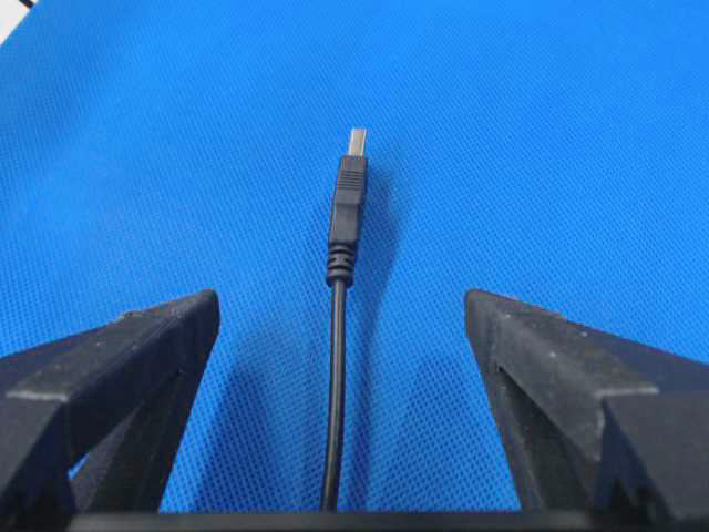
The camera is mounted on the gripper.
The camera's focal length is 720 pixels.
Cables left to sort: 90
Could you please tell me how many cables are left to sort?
There are 90 cables left to sort.
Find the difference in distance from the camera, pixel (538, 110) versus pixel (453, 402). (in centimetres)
4.8 centimetres
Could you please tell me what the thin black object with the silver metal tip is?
It is a cable with a small USB-type connector on its end.
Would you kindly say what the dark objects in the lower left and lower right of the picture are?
They appear to be the two fingers of the gripper.
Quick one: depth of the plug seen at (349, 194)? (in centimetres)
17.6 centimetres
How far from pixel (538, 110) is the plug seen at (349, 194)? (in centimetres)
7.4 centimetres
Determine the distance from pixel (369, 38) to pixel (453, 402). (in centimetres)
12.2 centimetres
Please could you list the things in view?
Black USB-type cable, blue textured surface, two dark gripper fingers
